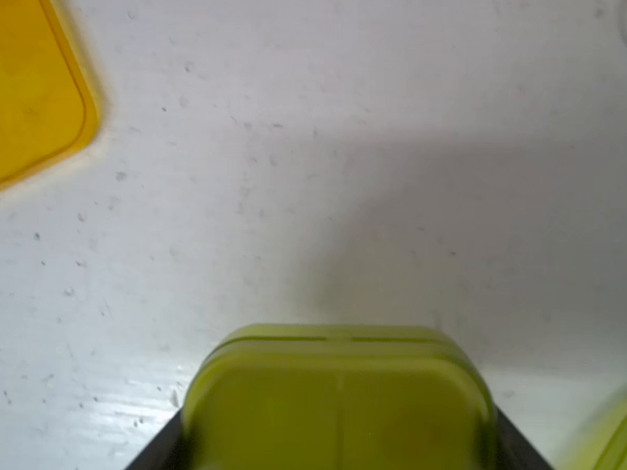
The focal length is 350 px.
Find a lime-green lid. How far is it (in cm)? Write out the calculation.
Pixel: (339, 425)
Edges: (184, 430), (493, 431)
Size in the image = √((493 − 184)² + (431 − 430)²) = 309 px
True size ≈ 6.7 cm
Depth = focal length × true size ÷ size in the image = 350 × 6.7 ÷ 309 = 7.6 cm
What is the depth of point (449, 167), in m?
0.14
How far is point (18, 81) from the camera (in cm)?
14.3
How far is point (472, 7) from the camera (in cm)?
14.6
